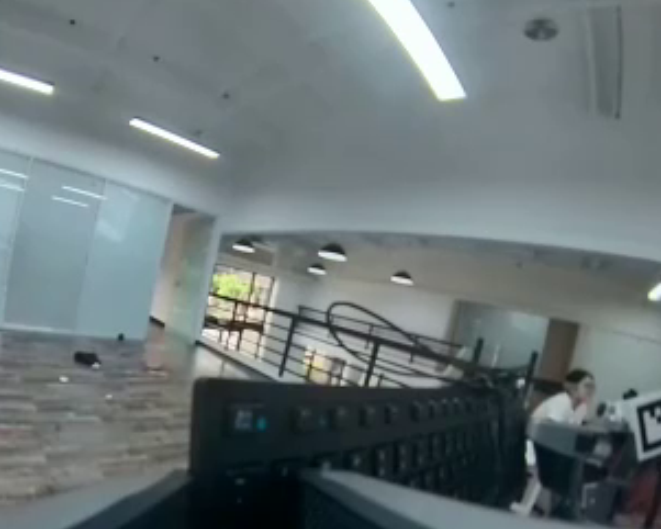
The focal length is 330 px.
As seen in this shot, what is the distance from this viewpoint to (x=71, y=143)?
11.603 feet

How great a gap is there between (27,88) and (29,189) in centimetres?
139.2

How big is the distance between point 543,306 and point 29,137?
30.535 feet

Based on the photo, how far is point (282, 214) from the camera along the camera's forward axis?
4.832m

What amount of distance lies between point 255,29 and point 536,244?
10.701ft

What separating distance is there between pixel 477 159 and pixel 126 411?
13.209 ft

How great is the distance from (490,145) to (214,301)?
4.755 meters

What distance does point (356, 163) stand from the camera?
14.069 ft

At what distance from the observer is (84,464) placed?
4.160 feet

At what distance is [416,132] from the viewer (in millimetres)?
3880

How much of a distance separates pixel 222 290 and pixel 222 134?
273.0 centimetres

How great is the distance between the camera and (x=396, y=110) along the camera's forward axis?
3.985 m

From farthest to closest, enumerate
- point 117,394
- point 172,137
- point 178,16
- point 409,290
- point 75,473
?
1. point 409,290
2. point 172,137
3. point 178,16
4. point 117,394
5. point 75,473

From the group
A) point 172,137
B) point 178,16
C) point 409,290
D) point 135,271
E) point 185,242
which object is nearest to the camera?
point 178,16

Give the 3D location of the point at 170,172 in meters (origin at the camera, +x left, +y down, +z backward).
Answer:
(2.423, -1.530, -4.779)

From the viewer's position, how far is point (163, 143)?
15.280 feet

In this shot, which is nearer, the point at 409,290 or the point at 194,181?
the point at 194,181

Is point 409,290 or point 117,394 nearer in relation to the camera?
point 117,394

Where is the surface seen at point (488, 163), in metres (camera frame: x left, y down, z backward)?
(-1.596, -1.018, -3.361)

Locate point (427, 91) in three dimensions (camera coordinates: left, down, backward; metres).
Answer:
(-1.095, -1.868, -3.578)

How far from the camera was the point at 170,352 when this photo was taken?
427.9 cm

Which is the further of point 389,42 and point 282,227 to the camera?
point 282,227

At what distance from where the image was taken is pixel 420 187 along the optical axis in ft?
12.267
